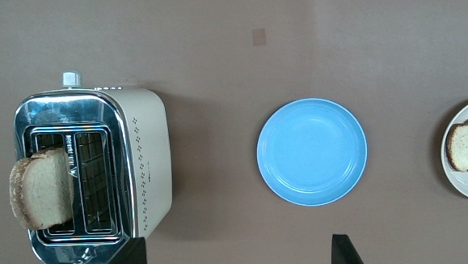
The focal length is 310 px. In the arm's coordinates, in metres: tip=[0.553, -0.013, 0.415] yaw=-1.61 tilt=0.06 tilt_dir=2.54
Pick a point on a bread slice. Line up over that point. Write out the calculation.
Bread slice: at (40, 180)
Where the gripper would land: (263, 127)
Error right in the image ≈ -0.277 m
Error up in the image ≈ -0.038 m
Image right, in the arm's axes = (cos(yaw), sin(yaw)) = (cos(-1.61), sin(-1.61)) = (-0.039, -0.999)
Image up, in the arm's axes = (-sin(yaw), cos(yaw)) = (0.999, -0.039)
Move = error right * image right + error up * image up = -0.277 * (-0.039, -0.999) + (-0.038) * (0.999, -0.039) = (-0.027, 0.278) m
New position = tip + move = (0.553, -0.013) + (-0.027, 0.278) = (0.526, 0.265) m
Length of the move = sqrt((-0.027)^2 + 0.278^2) = 0.279 m
Already lined up (within 0.02 m)? 0.279 >= 0.02, so no
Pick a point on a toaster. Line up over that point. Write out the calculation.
Toaster: at (110, 129)
Where the gripper would land: (263, 127)
Error right in the image ≈ -0.193 m
Error up in the image ≈ 0.024 m
Image right, in the arm's axes = (cos(yaw), sin(yaw)) = (cos(-1.61), sin(-1.61)) = (-0.039, -0.999)
Image up, in the arm's axes = (-sin(yaw), cos(yaw)) = (0.999, -0.039)
Move = error right * image right + error up * image up = -0.193 * (-0.039, -0.999) + 0.024 * (0.999, -0.039) = (0.032, 0.192) m
New position = tip + move = (0.553, -0.013) + (0.032, 0.192) = (0.585, 0.179) m
Length of the move = sqrt(0.032^2 + 0.192^2) = 0.195 m
Already lined up (within 0.02 m)? 0.195 >= 0.02, so no
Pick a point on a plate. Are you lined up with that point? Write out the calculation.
Plate: at (311, 146)
Where the gripper would land: (263, 127)
Error right in the image ≈ 0.089 m
Error up in the image ≈ -0.041 m
Image right, in the arm's axes = (cos(yaw), sin(yaw)) = (cos(-1.61), sin(-1.61)) = (-0.039, -0.999)
Image up, in the arm's axes = (-sin(yaw), cos(yaw)) = (0.999, -0.039)
Move = error right * image right + error up * image up = 0.089 * (-0.039, -0.999) + (-0.041) * (0.999, -0.039) = (-0.044, -0.087) m
New position = tip + move = (0.553, -0.013) + (-0.044, -0.087) = (0.509, -0.100) m
Length of the move = sqrt((-0.044)^2 + (-0.087)^2) = 0.097 m
Lined up (within 0.02 m)? 0.097 >= 0.02, so no
